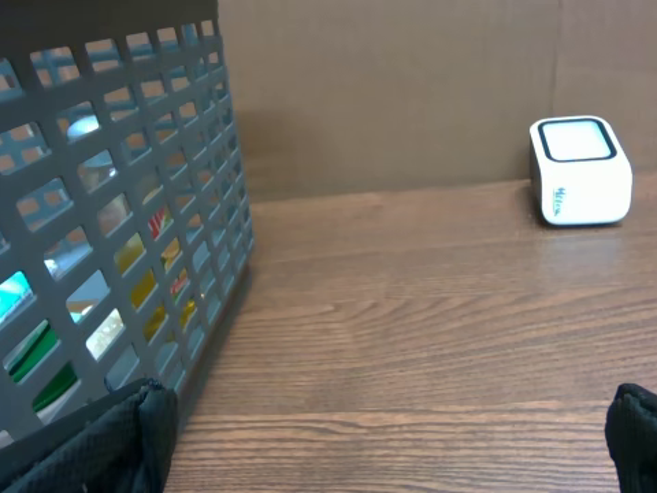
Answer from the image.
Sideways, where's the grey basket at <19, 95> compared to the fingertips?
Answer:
left 13.5 centimeters
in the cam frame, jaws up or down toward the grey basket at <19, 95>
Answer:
up
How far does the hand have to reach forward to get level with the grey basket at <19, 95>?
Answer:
~10.1 centimeters
